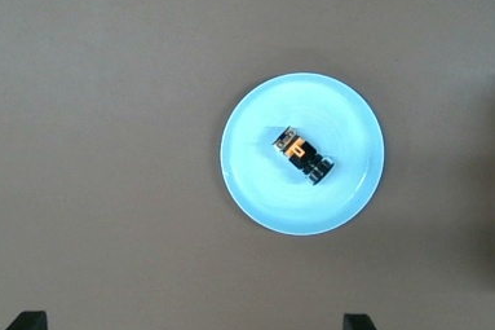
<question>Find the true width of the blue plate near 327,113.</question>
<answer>185mm.</answer>
